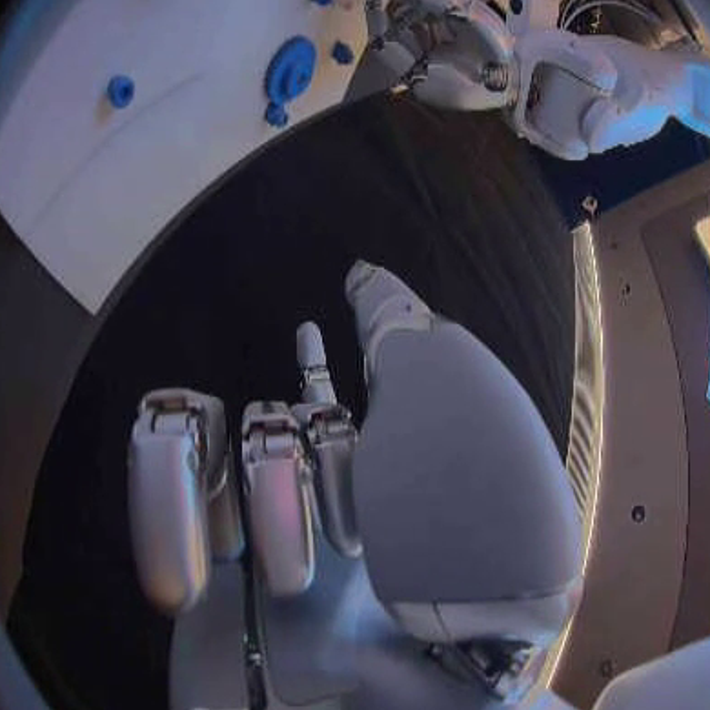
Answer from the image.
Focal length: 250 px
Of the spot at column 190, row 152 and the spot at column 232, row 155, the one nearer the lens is the spot at column 190, row 152.
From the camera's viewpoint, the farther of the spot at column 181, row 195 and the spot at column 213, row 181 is the spot at column 213, row 181.
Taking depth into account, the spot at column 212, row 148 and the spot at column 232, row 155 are 0.04 meters apart.
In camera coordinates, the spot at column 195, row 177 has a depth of 0.19 meters.
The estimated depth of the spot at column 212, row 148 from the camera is 0.18 meters.
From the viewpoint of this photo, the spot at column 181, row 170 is 0.17 meters away.
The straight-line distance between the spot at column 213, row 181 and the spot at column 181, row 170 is 0.05 meters.
